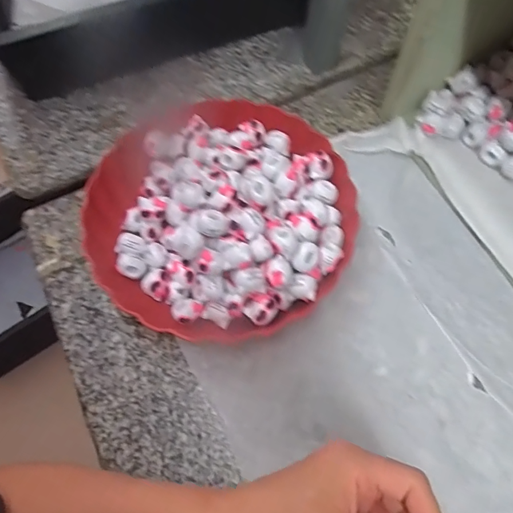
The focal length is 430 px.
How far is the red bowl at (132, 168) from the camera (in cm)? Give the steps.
Edges: (81, 222), (358, 222)
Real size ≈ 26.0 cm
Apparent size = 358 − 81 = 277 px
Distance from the camera = focal length × real size ÷ apparent size = 430 × 26.0 ÷ 277 = 40.4 cm
